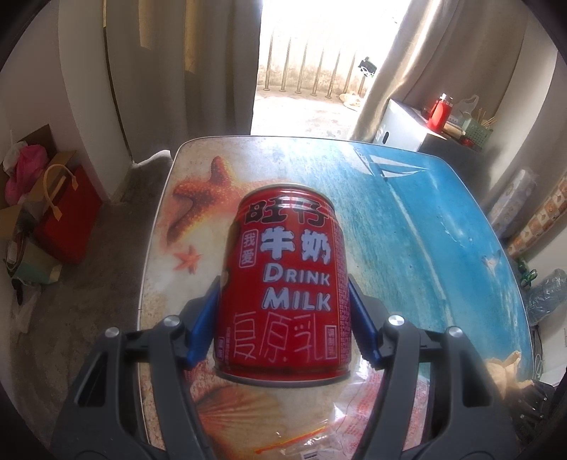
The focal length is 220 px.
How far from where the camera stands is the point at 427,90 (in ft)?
2.632

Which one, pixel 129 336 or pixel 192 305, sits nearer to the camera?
pixel 129 336

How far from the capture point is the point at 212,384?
0.138 m

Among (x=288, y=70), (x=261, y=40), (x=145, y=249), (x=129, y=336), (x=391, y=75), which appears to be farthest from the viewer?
(x=288, y=70)

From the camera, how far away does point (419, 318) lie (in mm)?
192

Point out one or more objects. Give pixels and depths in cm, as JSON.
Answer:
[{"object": "red milk can", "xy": [284, 290], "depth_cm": 8.0}]

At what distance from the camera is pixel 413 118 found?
2.534 feet

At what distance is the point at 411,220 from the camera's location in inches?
10.91

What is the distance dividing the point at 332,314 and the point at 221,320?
0.152 feet

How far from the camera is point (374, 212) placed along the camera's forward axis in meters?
0.275

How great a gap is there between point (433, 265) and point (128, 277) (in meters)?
0.853

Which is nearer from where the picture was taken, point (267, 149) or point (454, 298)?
point (454, 298)

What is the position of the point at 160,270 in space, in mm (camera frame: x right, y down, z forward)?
(-126, 46, 191)

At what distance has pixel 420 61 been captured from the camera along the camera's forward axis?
66.4 cm

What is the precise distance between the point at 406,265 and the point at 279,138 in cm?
28.1

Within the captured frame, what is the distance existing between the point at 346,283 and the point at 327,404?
13.4cm

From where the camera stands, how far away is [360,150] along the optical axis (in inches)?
14.35

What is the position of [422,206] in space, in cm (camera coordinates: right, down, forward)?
(22.2, -3.0, 30.1)
